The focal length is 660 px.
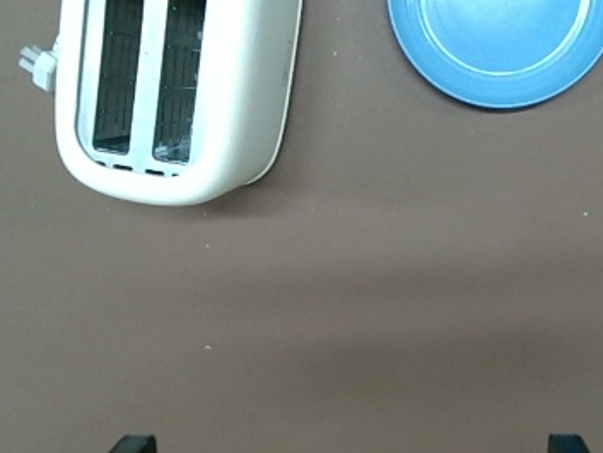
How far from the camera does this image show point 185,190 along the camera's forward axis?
1.515 ft

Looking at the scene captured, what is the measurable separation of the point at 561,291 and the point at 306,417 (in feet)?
0.906

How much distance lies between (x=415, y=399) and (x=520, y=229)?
19.4cm

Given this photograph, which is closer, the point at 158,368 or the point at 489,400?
the point at 489,400

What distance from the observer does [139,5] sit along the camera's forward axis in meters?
0.474

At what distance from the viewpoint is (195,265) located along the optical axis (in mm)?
650

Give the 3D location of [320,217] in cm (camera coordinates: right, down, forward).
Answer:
(1.9, -0.8, 62.0)

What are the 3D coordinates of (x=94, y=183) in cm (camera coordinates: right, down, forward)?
(-13.8, -3.0, 47.1)

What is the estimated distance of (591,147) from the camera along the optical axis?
564 mm

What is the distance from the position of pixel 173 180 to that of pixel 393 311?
265 millimetres

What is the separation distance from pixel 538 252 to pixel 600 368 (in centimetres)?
13.0

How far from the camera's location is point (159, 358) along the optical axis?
26.61 inches

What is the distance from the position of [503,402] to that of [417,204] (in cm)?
21.2

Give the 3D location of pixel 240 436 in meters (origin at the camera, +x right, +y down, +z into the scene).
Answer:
(-0.059, 0.208, 0.680)

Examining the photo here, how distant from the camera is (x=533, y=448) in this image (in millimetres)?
631

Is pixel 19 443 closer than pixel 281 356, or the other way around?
pixel 281 356

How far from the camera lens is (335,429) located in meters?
0.661

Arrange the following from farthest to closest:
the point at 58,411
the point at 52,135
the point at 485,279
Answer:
1. the point at 58,411
2. the point at 52,135
3. the point at 485,279

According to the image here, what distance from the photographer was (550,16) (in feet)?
1.768

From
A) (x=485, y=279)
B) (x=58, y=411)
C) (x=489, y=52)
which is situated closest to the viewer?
(x=489, y=52)

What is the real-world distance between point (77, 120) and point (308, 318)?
284 mm

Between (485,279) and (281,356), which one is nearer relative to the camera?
(485,279)

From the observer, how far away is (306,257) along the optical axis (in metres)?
0.630
